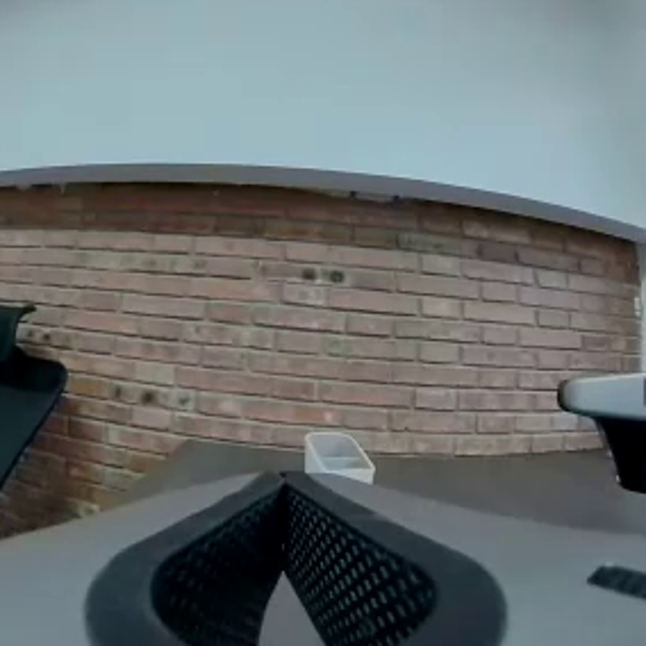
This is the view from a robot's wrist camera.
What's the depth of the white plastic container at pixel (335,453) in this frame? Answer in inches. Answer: 24.7
